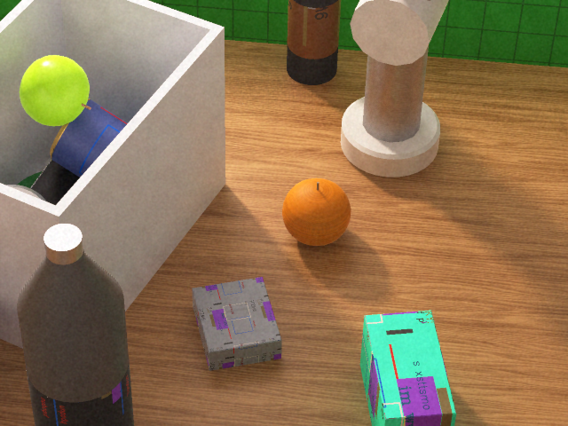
the bottle at pixel x=74, y=338 distance from lens - 1.27 m
sensor-to-box at pixel x=236, y=323 distance - 1.55 m
the spot at x=25, y=319 distance from lens - 1.28 m
